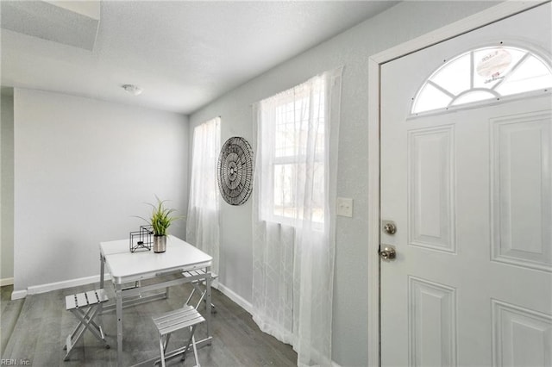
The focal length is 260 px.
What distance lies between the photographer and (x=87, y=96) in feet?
11.3

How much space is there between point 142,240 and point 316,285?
6.03ft

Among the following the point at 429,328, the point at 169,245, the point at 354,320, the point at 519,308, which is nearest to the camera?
the point at 519,308

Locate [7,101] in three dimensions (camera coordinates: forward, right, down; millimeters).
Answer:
(3492, -3557, -1091)

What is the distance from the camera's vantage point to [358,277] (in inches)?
68.2

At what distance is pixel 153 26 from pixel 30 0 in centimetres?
63

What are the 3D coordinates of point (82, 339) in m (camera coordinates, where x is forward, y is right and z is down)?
(2.26, -1.66, 1.33)

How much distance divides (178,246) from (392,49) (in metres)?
2.41

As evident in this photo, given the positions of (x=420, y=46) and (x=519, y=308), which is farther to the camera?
(x=420, y=46)

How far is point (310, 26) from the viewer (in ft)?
5.88

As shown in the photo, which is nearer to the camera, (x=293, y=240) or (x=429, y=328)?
(x=429, y=328)

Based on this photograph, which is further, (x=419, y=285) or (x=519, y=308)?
(x=419, y=285)

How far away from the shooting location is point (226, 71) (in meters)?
2.59

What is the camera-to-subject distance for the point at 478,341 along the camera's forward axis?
1238 millimetres

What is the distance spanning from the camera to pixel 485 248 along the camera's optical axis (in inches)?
48.0

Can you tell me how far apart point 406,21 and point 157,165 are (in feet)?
12.2

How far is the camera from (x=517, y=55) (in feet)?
3.77

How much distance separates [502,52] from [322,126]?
3.39ft

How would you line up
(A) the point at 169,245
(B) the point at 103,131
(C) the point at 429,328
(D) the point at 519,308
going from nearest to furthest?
(D) the point at 519,308 < (C) the point at 429,328 < (A) the point at 169,245 < (B) the point at 103,131

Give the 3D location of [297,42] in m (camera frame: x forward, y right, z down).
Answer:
(2.01, 0.16, -1.07)

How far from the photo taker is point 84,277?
11.6 ft

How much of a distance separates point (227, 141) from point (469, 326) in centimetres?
270

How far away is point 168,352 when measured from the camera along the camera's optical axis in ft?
6.79
